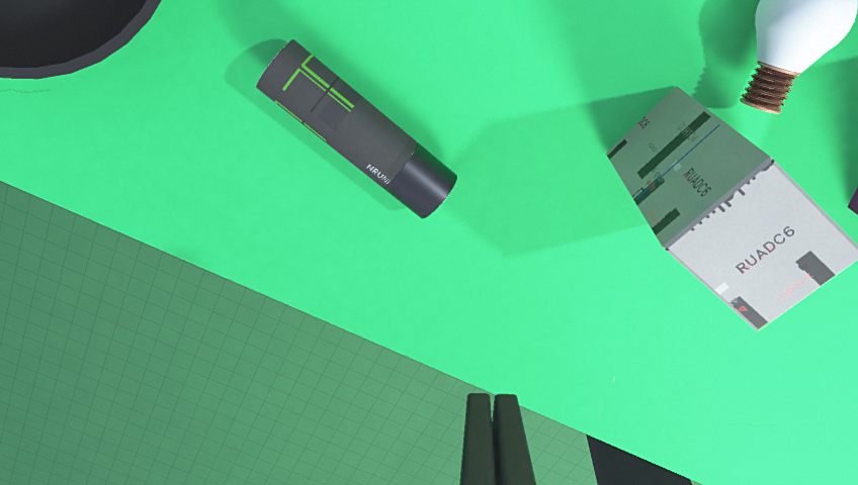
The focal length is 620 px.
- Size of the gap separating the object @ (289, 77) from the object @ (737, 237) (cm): 5
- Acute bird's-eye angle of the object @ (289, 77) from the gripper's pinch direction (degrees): 40
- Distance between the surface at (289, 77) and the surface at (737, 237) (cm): 12
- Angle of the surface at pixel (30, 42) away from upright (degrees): 31
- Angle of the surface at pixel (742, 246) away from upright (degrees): 90
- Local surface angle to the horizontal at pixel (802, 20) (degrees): 26
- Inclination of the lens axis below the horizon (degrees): 63
